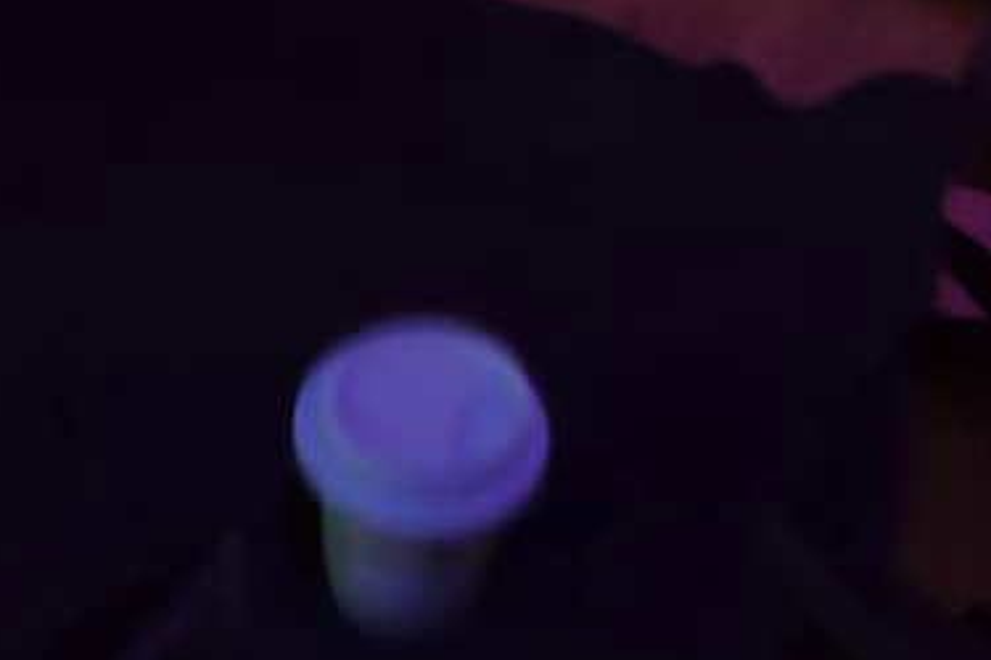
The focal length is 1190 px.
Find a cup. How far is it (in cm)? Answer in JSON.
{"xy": [418, 421], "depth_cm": 16.4}
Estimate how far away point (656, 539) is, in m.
0.200
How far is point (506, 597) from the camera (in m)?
0.190
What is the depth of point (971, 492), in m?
1.208
